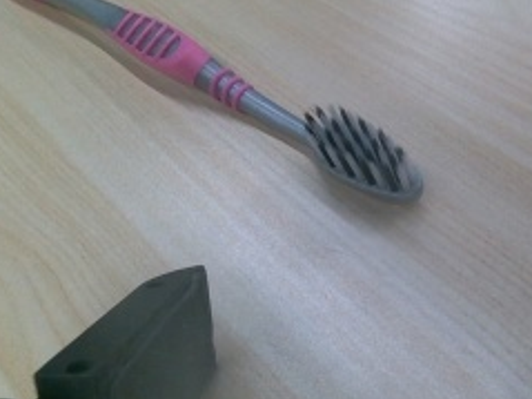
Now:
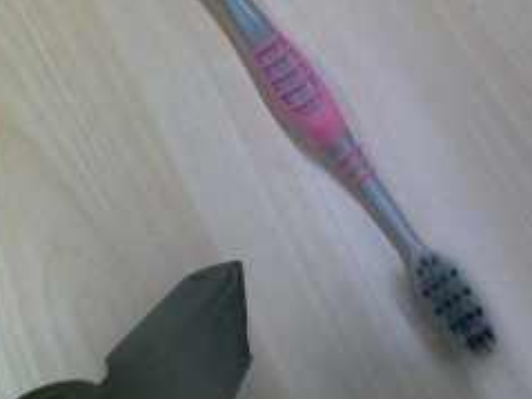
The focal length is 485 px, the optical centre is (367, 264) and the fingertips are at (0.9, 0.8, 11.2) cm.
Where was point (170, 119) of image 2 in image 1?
[51, 114]
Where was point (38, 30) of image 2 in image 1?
out of view
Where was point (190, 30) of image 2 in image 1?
[62, 49]
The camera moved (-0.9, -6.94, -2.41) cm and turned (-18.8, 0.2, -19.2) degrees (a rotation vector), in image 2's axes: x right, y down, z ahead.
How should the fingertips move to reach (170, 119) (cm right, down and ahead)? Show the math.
In image 1: (51, 114)
Lens distortion: small
With the camera's turn undone = (51, 114) rotated by (18.8, -0.2, 19.2) degrees = (89, -215)
Parallax in y = -215 - 119 = -334 px
Pixels from centre = -215 - 264 = -479 px
Depth = (focal length * move down - pixels from centre * move ahead) / parallax = (485 * (-6.94) - (-479) * (-2.41)) / (-334) = (-3365.9 - 1154.39) / (-334) = -4520.29 / (-334) = 13.5 cm
Right of the camera = (x - centre x) * depth / focal length = (170 - 367) * 13.5 / 485 = -5.5 cm
Down from the camera = (y - centre y) * depth / focal length = (119 - 264) * 13.5 / 485 = -4.0 cm
Offset = (right, down, depth) - fingertips = (-5.5, -4.0, 13.5) - (0.9, 0.8, 11.2) = (-6.4, -4.8, 2.3) cm
Between the fingers? no
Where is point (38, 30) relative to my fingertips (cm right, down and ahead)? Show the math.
In image 1: out of view, so can't triangulate
Depth: about 13.4 cm
Right of the camera = (x - centre x) * depth / focal length = (38 - 367) * 13.4 / 485 = -9.1 cm
Down from the camera = (y - centre y) * depth / focal length = (30 - 264) * 13.4 / 485 = -6.5 cm
Offset = (right, down, depth) - fingertips = (-9.1, -6.5, 13.4) - (0.9, 0.8, 11.2) = (-10.0, -7.3, 2.2) cm
Between the fingers? no
